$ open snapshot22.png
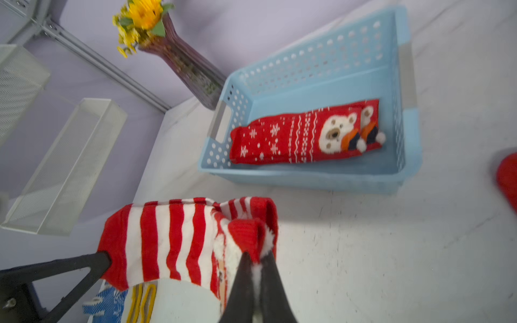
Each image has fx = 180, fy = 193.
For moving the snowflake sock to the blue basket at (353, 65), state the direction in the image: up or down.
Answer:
Up
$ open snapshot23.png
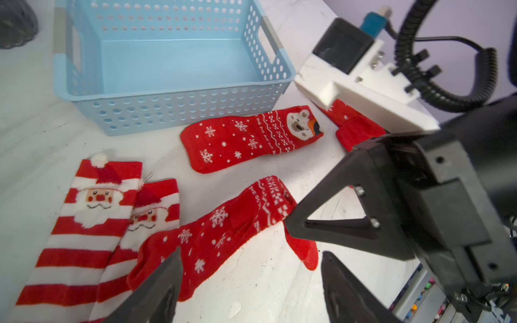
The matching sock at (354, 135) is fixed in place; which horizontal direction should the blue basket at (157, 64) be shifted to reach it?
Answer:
Right
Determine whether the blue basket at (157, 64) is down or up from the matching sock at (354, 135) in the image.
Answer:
Up
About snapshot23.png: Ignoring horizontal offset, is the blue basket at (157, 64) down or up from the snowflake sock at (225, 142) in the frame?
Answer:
Up
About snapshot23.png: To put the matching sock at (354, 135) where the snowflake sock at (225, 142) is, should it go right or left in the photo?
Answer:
Left
